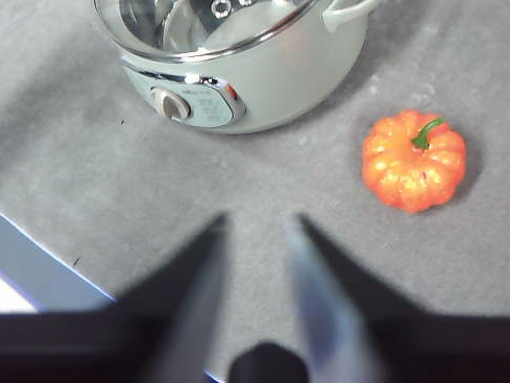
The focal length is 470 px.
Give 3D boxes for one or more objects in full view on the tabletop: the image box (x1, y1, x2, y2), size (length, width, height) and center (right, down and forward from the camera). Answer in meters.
orange pumpkin: [362, 111, 466, 213]; [0.075, 0.074, 0.059]; [0.128, -0.021, 0.382] m

